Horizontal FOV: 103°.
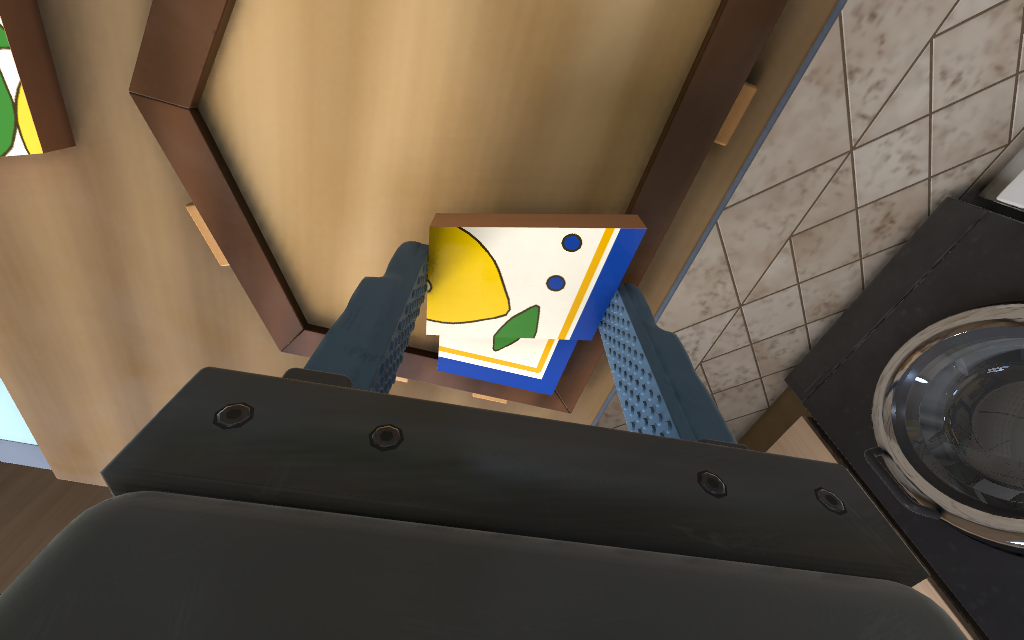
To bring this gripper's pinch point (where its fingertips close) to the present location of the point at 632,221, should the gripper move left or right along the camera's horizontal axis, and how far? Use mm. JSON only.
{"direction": "right", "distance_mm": 38}

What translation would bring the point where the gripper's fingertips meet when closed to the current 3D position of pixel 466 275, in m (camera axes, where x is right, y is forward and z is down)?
(-0.019, -0.009, -0.003)

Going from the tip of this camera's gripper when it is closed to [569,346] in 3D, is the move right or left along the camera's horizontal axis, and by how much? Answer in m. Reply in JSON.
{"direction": "right", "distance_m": 0.024}

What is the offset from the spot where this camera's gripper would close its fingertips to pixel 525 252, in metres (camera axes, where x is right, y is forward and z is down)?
(0.002, -0.014, -0.010)

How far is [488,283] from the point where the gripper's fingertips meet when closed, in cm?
1.3

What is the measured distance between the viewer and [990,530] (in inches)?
27.83

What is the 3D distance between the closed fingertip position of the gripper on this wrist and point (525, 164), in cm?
4.6

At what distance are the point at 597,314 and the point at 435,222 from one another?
6.7 cm

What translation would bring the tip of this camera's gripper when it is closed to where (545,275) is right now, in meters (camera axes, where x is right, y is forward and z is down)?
(0.009, -0.010, -0.003)

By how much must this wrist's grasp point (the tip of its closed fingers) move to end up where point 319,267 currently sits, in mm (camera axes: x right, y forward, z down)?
(-87, 27, -11)

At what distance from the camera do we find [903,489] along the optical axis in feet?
2.905

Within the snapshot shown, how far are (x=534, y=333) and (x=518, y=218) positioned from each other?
0.144ft

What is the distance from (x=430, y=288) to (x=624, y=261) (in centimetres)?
6.9

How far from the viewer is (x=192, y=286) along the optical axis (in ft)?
0.629

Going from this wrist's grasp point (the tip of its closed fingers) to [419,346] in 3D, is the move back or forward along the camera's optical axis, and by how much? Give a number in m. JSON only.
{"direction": "forward", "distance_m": 0.050}

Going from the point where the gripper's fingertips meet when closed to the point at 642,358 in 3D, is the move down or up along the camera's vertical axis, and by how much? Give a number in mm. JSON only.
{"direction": "down", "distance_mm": 23}

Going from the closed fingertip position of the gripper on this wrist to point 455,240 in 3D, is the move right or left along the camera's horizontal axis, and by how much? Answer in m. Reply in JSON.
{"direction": "left", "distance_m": 0.021}

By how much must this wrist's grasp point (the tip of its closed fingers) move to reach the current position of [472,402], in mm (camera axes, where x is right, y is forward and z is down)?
(-25, 80, 60)

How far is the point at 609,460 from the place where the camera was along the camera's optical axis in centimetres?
6.3

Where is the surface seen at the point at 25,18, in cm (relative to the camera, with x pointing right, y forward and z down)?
(-15.6, 13.1, -9.7)
